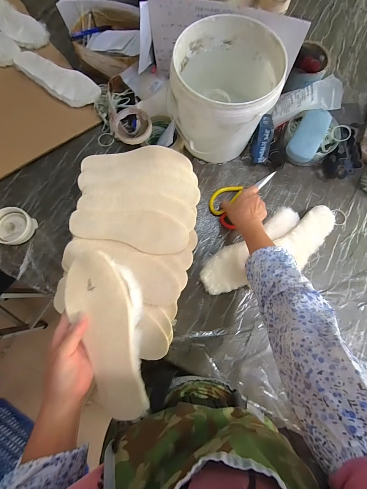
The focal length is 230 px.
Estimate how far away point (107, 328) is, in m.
0.32
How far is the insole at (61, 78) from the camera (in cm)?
60.2
